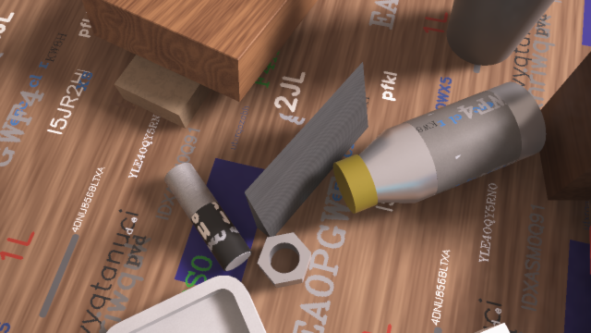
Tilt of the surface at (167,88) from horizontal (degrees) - 0°
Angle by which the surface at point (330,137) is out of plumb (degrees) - 10°
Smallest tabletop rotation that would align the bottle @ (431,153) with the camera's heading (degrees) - 72°
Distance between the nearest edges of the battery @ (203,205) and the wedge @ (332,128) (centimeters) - 1.1 cm
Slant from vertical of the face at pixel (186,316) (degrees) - 90°
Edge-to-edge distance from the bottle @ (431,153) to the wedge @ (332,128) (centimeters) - 0.7 cm
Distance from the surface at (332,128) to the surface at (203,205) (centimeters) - 8.3 cm
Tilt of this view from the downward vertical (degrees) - 22°
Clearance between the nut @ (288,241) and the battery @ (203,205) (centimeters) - 0.6 cm
